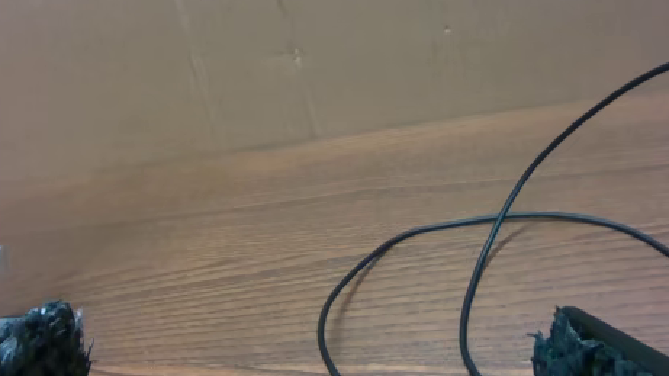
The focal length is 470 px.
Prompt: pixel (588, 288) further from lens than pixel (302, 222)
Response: Nope.

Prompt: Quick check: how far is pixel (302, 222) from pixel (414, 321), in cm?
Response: 17.7

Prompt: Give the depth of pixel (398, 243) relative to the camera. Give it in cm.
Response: 41.7

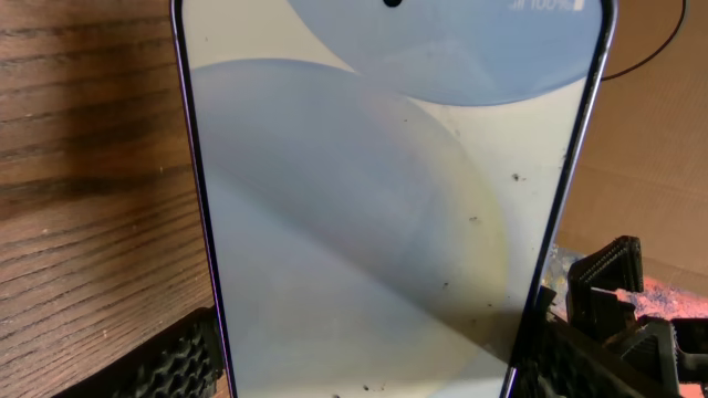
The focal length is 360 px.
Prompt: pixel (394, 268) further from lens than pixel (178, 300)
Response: Nope.

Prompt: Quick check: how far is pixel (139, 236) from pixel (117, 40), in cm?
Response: 6.0

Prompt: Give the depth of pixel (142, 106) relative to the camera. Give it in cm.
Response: 10.7

